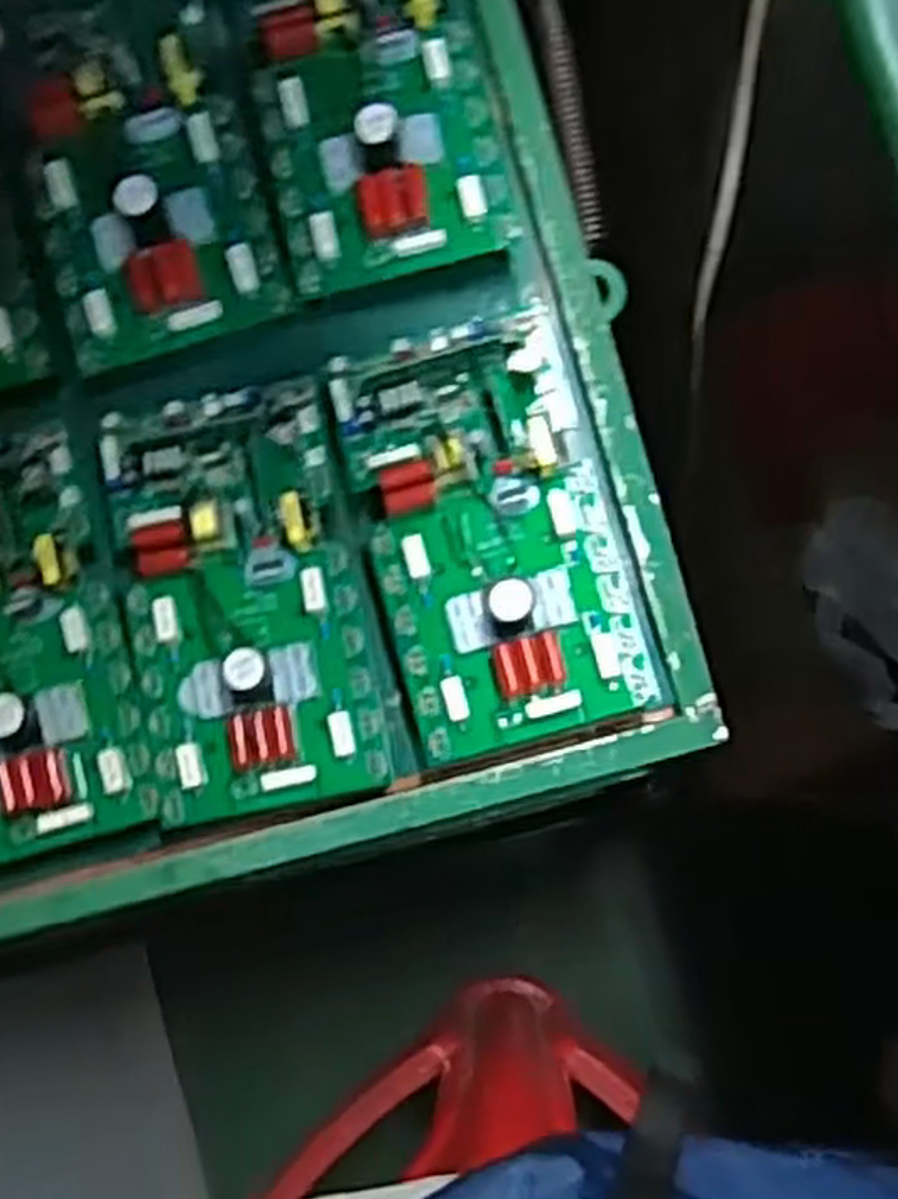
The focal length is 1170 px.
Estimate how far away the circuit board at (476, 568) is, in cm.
62.6
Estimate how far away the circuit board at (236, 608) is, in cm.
63.6
